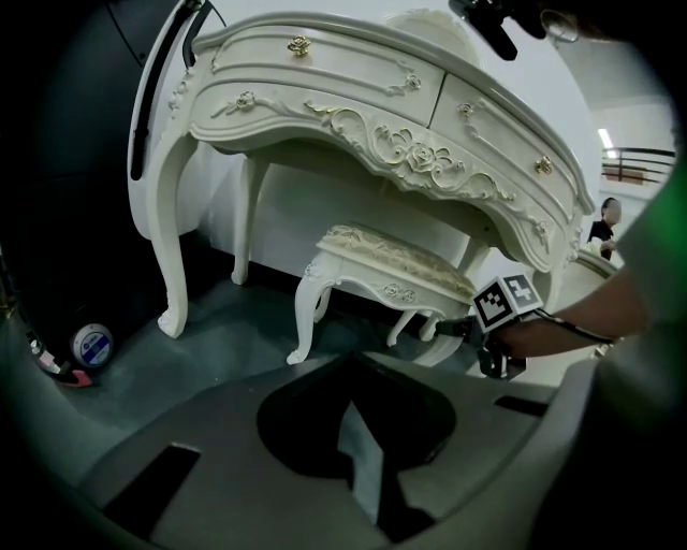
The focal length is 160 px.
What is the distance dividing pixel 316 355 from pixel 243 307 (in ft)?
1.100

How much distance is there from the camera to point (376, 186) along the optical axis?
455 millimetres

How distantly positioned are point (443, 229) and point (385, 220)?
0.247 metres

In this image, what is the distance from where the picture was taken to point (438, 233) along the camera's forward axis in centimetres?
60.1

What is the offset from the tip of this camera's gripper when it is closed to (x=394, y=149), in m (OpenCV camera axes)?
(0.055, -0.208, 0.057)

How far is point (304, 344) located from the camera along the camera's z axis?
1.331 ft

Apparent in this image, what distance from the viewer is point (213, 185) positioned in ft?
1.895

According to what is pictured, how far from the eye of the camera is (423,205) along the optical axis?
476 millimetres

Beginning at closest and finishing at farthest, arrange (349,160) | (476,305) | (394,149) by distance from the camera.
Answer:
1. (394,149)
2. (476,305)
3. (349,160)

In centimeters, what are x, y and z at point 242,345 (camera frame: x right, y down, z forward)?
(-31.4, 22.1, 43.0)

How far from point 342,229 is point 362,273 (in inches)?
3.51

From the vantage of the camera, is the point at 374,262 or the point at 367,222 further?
the point at 367,222

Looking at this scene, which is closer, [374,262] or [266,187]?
[374,262]

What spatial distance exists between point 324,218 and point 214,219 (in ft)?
1.788

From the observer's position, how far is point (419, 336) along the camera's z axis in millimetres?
738

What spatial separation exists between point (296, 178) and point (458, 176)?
570 mm

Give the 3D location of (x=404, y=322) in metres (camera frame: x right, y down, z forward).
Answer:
(0.229, 0.184, 0.576)

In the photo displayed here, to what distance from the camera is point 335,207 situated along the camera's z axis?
603 mm

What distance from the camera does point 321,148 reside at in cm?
40.2

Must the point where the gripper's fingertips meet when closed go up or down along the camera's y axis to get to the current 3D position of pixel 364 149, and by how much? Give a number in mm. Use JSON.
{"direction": "up", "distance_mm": 208}

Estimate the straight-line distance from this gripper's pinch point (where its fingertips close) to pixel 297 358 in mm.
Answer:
392

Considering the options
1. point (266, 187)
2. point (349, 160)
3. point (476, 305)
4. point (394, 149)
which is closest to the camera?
point (394, 149)

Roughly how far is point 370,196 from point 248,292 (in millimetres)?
642

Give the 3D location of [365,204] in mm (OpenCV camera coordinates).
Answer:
(84, -266, 587)

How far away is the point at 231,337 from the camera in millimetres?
435

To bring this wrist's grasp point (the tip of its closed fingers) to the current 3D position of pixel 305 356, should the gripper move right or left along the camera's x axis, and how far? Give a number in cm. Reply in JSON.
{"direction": "left", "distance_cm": 11.8}

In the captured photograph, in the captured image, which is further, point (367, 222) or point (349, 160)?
point (367, 222)
